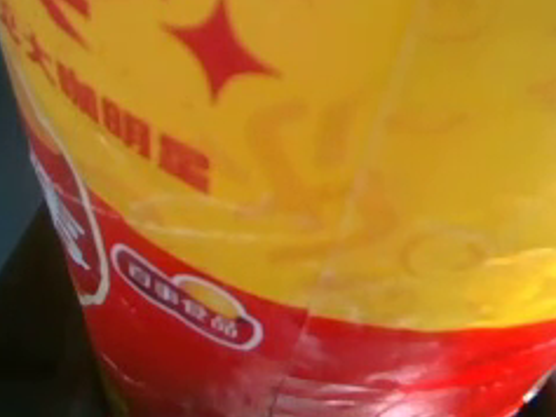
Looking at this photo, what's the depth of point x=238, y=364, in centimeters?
6.5 cm.
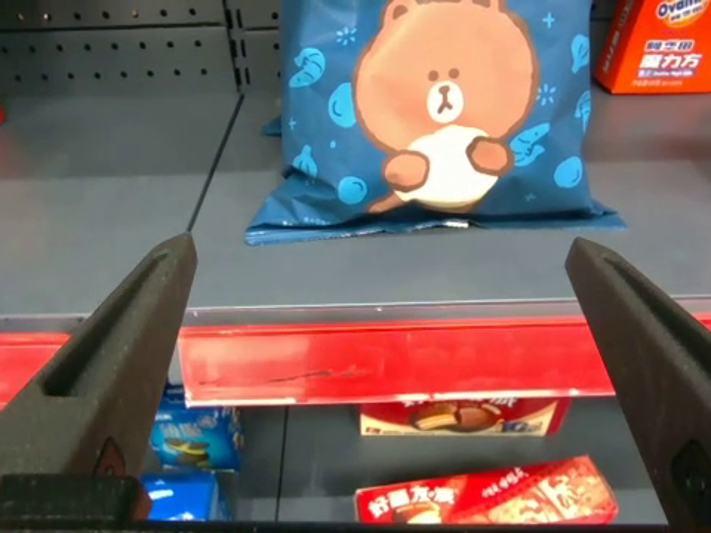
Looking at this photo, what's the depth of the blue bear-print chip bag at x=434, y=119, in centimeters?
26.5 cm.
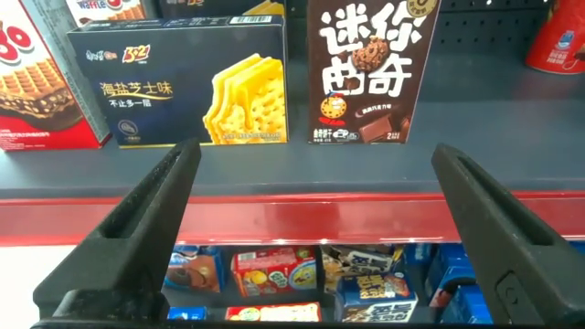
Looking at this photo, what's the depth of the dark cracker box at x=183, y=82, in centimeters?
24.1 cm.
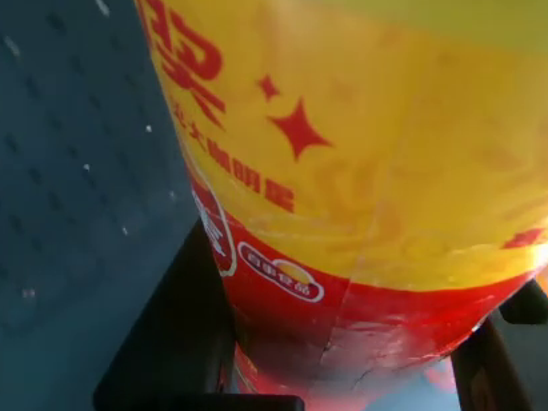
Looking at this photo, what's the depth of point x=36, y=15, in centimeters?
22.0 cm.
